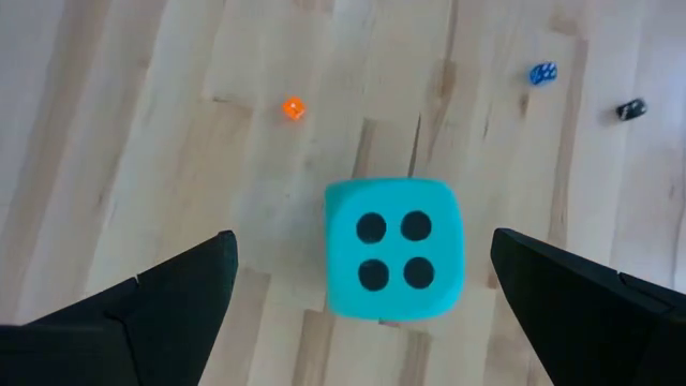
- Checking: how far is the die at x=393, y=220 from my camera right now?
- The camera is 19.5cm from the die at x=393, y=220.
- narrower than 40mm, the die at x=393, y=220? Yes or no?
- No
